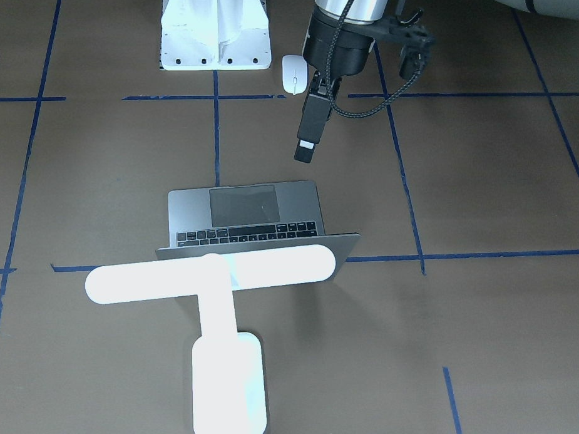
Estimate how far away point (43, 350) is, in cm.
75.7
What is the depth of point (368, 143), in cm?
96.6
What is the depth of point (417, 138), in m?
0.97
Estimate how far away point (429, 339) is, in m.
0.79
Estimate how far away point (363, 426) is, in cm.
72.9
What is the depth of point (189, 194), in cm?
88.1
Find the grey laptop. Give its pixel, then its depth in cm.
(206, 221), 86.1 cm
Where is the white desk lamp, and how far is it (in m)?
(230, 366), 0.435 m
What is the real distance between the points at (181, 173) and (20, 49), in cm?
51.3
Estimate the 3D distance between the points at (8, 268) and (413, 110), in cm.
92.7
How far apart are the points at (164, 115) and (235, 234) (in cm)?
33.2
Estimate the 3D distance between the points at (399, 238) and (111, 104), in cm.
69.1
